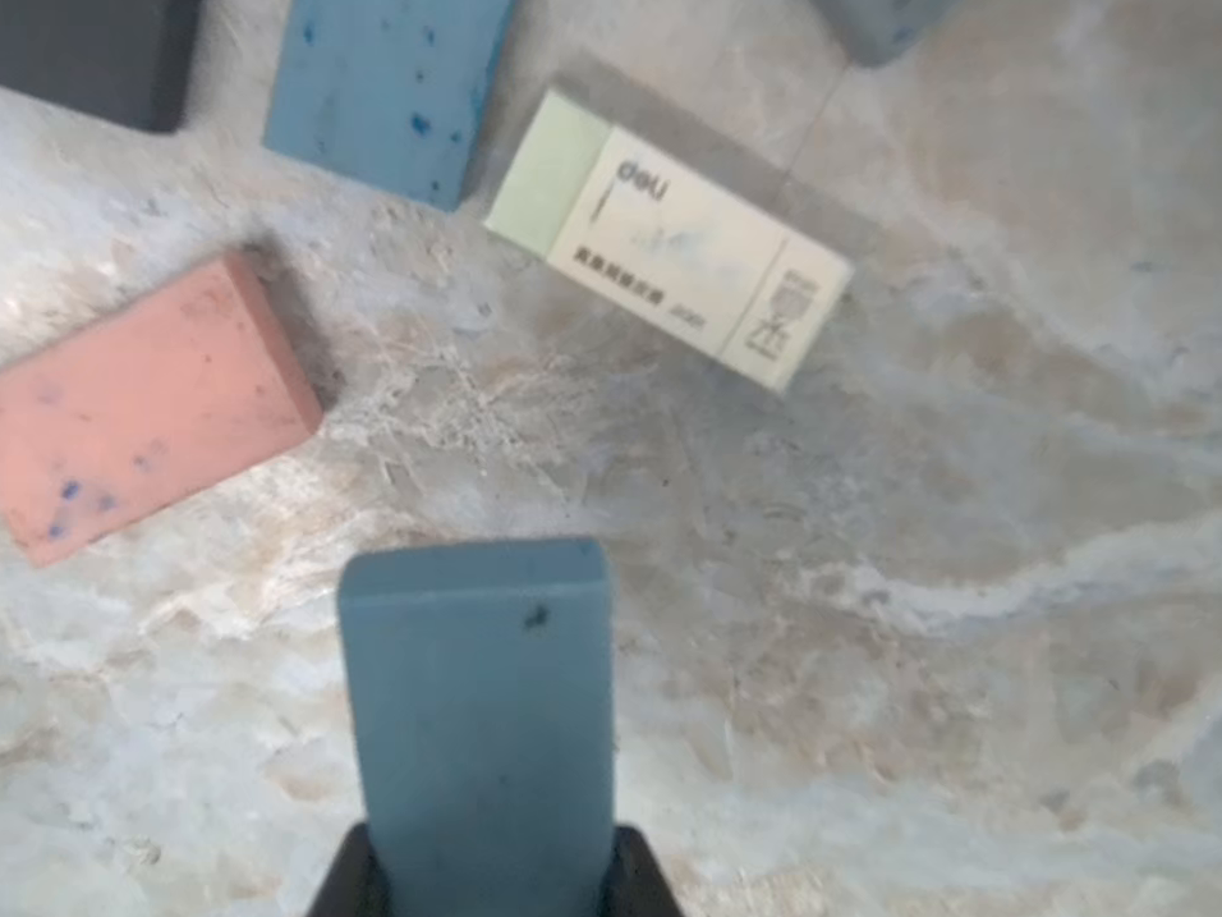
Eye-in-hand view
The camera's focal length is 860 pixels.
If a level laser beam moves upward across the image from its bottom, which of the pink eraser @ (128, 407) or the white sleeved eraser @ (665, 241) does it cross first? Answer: the pink eraser
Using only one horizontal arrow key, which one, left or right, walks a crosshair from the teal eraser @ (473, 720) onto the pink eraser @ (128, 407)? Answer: left
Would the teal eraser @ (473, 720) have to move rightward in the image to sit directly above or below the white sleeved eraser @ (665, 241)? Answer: yes
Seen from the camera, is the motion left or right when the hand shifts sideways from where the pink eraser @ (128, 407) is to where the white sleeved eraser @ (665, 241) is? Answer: right
